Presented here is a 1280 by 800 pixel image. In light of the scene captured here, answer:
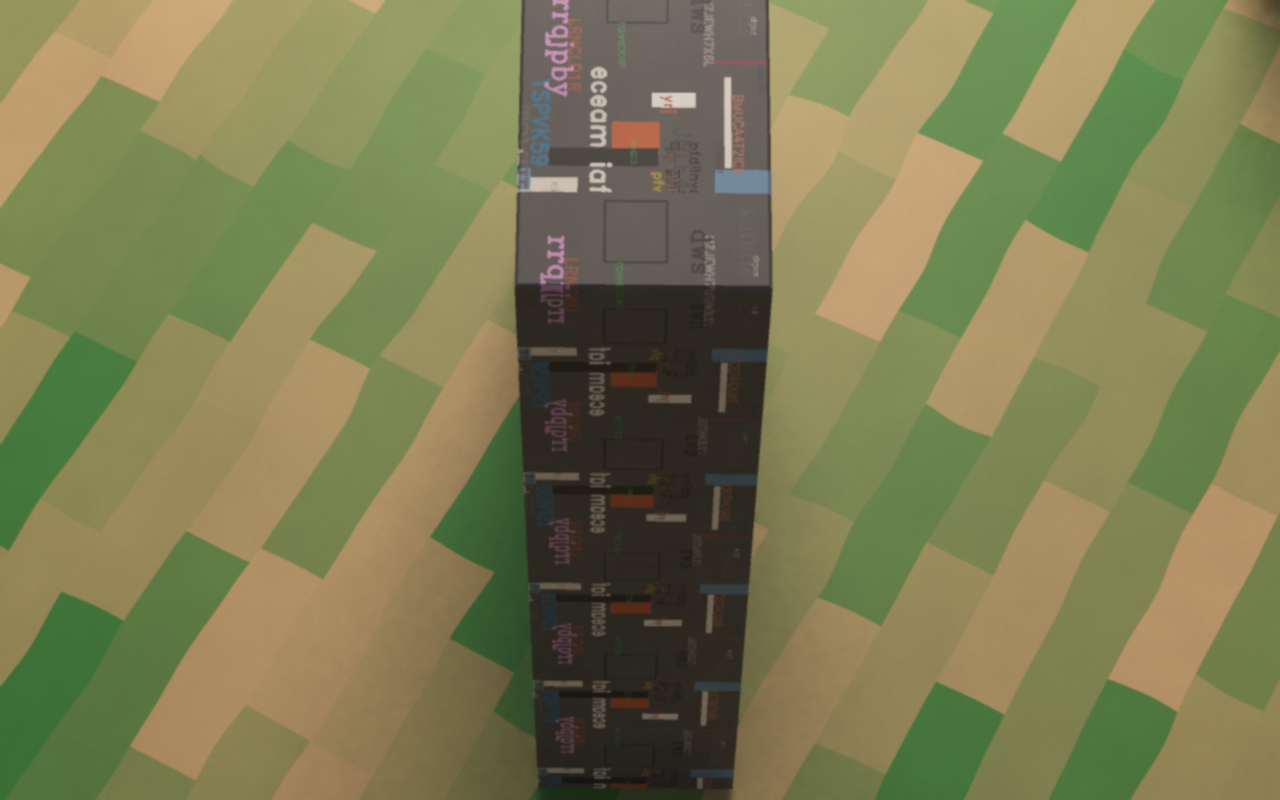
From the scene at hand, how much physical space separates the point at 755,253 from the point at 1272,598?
33.6 cm

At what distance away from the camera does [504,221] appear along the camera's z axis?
112.0 centimetres

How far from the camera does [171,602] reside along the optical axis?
1059mm

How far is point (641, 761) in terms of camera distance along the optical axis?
3.329ft

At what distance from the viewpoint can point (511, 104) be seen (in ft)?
3.741

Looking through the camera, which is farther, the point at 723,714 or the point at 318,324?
the point at 318,324

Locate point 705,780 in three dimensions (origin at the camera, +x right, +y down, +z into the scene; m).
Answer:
(0.019, 0.108, 1.027)

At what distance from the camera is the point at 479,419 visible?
1088 millimetres

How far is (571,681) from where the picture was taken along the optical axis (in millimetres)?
965

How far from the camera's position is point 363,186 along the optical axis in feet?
3.694

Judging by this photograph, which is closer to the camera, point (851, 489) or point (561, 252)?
point (561, 252)

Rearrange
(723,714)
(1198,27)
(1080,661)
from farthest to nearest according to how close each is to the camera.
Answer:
(1198,27)
(1080,661)
(723,714)

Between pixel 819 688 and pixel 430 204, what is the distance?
200mm

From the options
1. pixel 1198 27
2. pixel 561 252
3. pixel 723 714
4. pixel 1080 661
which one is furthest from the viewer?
pixel 1198 27

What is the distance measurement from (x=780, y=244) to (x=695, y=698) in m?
0.194

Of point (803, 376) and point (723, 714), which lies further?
point (803, 376)

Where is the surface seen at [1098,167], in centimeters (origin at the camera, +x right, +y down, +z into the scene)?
(14.3, -7.3, 113.1)

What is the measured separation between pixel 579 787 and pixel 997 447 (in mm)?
166

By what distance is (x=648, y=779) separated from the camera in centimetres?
102.6

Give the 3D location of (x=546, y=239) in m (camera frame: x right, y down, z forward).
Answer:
(-0.020, -0.035, 0.783)

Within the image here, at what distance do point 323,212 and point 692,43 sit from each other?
1.096 ft

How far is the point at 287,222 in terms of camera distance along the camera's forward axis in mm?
1120

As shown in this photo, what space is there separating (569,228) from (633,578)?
0.488ft
